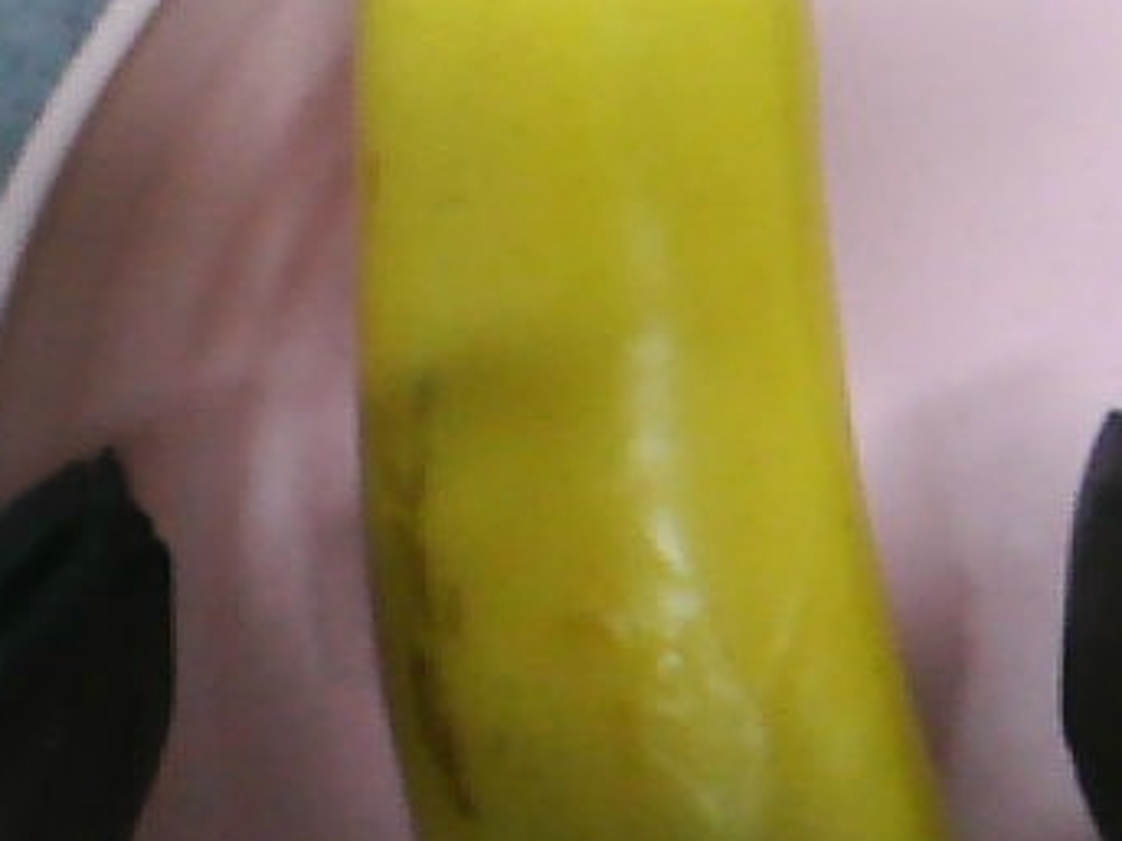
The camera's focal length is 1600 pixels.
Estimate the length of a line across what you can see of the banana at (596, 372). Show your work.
Actual size ≈ 3.4 cm
Endpoints: (366, 432), (831, 313)
Size in the image = √((831 − 366)² + (432 − 313)²) = 480 px
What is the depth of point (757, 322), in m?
0.109
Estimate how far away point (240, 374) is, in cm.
14.4
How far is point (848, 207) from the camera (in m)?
0.163
